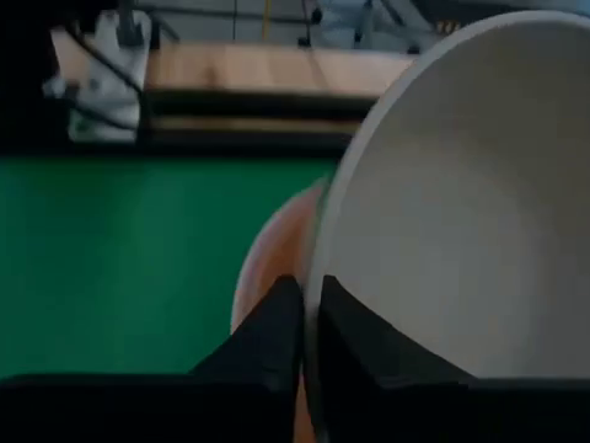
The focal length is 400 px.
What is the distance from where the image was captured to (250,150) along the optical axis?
13.83 inches

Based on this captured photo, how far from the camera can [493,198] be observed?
16.1 cm

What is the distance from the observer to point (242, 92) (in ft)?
1.25

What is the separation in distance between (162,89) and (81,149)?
90mm

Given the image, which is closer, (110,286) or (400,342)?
(400,342)

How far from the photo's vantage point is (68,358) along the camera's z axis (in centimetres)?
21.8

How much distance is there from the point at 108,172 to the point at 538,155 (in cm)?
28.9

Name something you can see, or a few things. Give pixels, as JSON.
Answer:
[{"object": "tan bowl", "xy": [268, 266]}]

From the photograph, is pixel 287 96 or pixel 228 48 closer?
pixel 287 96

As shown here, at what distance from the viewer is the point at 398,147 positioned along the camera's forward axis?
0.445ft

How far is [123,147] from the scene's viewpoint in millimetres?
324

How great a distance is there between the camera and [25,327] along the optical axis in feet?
0.73

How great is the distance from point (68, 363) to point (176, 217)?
0.12m

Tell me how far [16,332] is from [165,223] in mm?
117

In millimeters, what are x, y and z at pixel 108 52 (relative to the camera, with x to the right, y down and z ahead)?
(-172, -156, 354)

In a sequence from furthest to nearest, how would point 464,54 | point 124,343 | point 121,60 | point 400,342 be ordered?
point 121,60, point 124,343, point 464,54, point 400,342

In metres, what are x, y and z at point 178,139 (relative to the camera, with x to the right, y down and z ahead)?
(-0.099, -0.070, 0.333)

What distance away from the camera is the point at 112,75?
335mm
